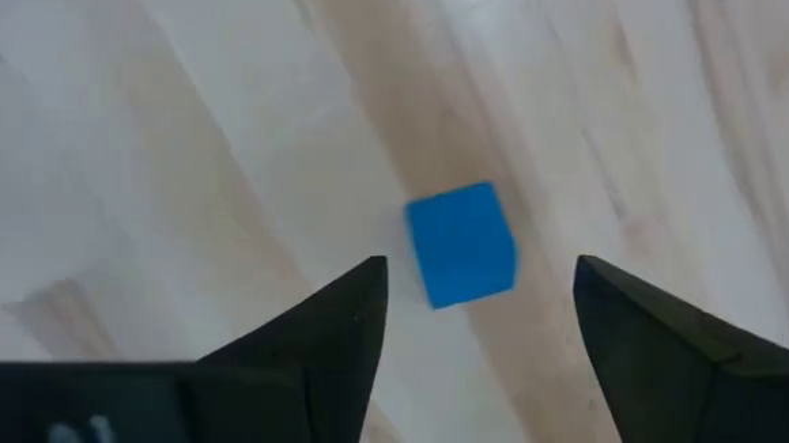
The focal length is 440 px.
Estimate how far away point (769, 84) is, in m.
0.157
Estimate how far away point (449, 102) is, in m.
0.146
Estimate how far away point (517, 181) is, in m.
0.154
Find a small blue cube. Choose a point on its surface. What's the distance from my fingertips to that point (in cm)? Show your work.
Where the fingertips would meet: pixel (483, 276), depth: about 10.9 cm
Small blue cube: pixel (463, 242), depth: about 14.5 cm
Forward = object depth - fingertip depth = 14.5 - 10.9 = 3.6 cm
Right of the fingertips: about -0.3 cm
Down from the fingertips: about -0.5 cm
Total distance = sqrt(forward^2 + right^2 + down^2) = sqrt(3.6^2 + (-0.3)^2 + (-0.5)^2) = 3.6 cm
